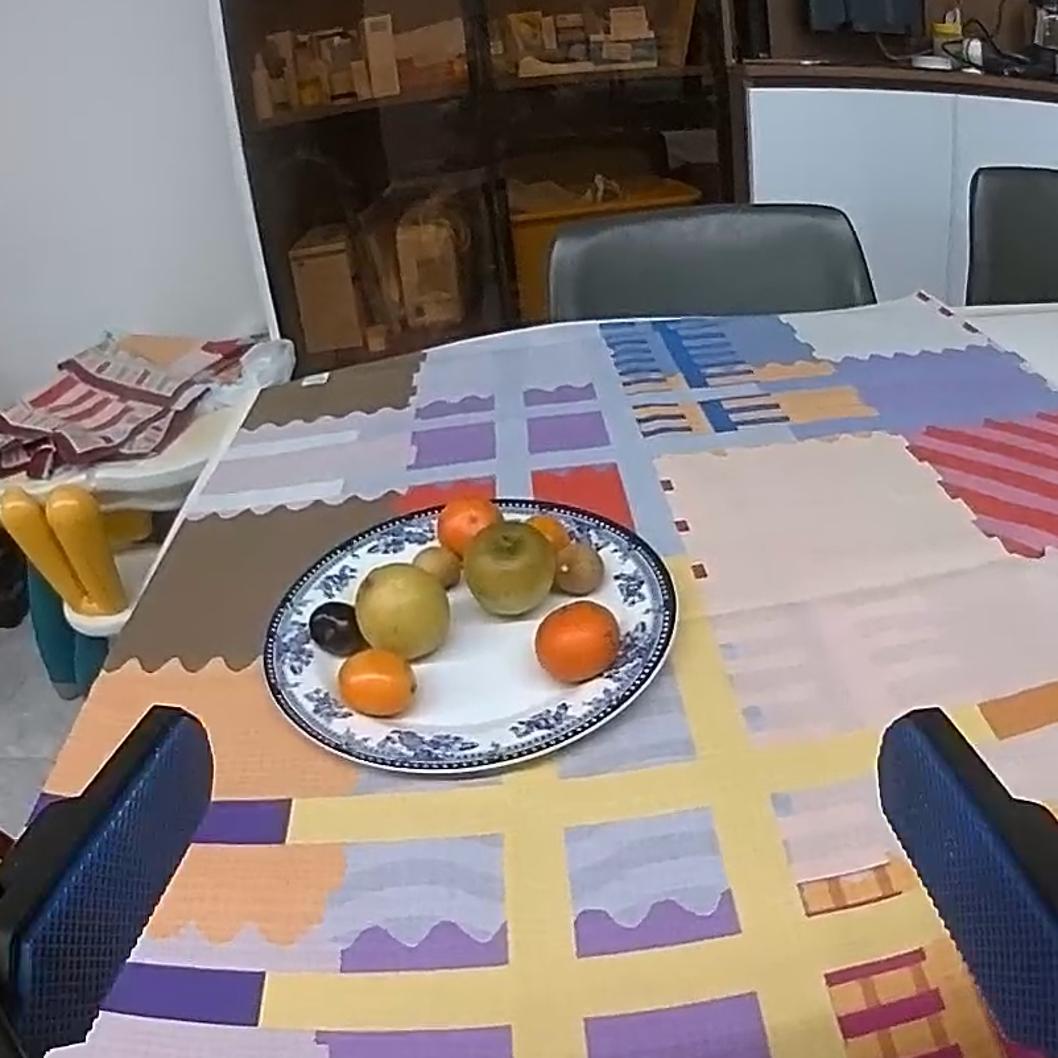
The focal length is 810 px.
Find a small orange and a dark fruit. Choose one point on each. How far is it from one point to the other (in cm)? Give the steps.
Small orange: pixel (579, 637), depth ≈ 36.9 cm
Dark fruit: pixel (330, 625), depth ≈ 40.8 cm
Offset in the image plane ≈ 12.8 cm
Depth offset = 40.8 - 36.9 = 3.9 cm
Total distance = √(offset in the image plane² + depth offset²) = √(12.8² + 3.9²) = 13.4 cm
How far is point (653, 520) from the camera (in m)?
0.51
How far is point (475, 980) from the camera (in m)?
0.25
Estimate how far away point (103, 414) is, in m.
1.35
